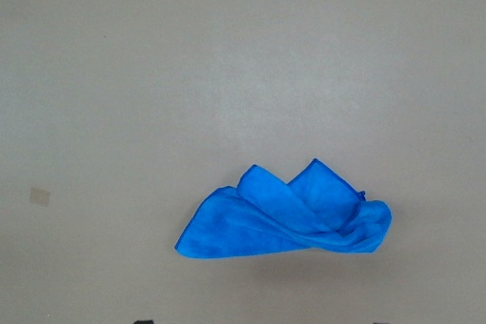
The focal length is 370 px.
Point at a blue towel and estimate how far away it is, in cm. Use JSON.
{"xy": [266, 214], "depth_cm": 54.4}
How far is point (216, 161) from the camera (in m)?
0.556
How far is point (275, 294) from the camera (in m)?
0.583
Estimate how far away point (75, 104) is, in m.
0.545
